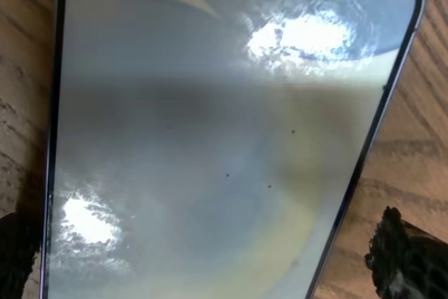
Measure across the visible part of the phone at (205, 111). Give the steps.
Real span: about 7.9 cm
Endpoints: (51, 103), (379, 121)
Apparent span = sqrt((379 - 51)^2 + (121 - 103)^2) = 328 px
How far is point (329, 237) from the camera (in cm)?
10.1
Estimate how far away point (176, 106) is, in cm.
8.3
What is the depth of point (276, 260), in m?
0.10
